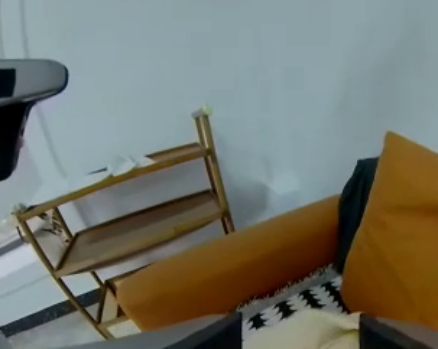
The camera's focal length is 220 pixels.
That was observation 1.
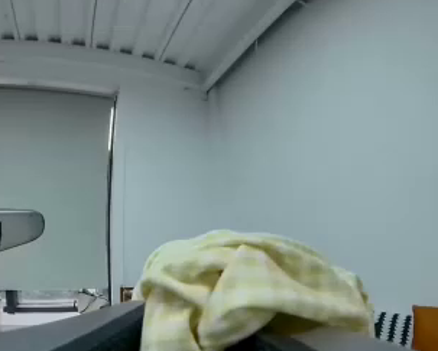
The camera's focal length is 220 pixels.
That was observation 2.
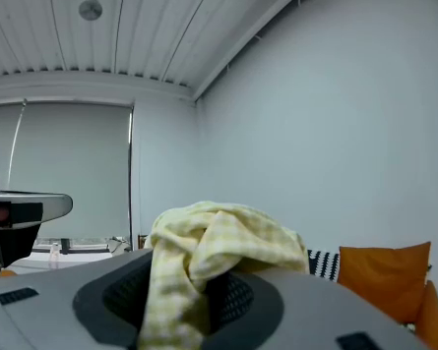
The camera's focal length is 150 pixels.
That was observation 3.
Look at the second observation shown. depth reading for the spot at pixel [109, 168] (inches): 70.5
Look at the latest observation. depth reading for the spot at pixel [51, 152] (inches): 41.9
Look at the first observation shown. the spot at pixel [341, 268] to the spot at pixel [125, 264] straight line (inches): 33.5
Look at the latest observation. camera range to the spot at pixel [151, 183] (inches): 64.3
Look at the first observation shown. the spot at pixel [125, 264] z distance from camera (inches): 35.6
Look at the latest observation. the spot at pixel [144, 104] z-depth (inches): 67.2
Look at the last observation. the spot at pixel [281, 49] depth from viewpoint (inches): 44.1
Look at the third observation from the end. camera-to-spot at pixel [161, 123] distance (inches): 36.2
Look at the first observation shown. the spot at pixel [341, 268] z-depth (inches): 15.9
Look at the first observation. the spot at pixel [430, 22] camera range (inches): 9.2
